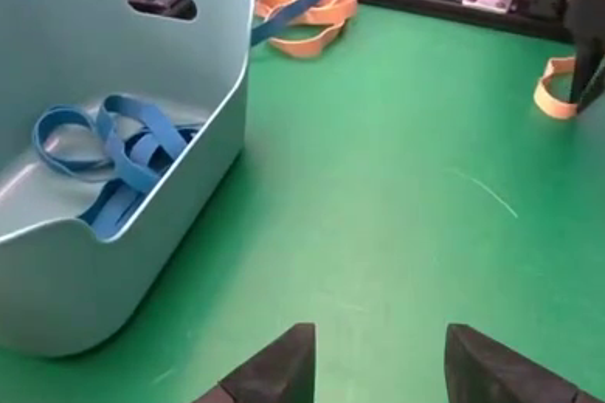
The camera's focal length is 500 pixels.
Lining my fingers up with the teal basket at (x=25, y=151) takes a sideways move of 23.8 cm to the left.
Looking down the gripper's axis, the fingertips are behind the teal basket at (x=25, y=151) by 28.7 cm.
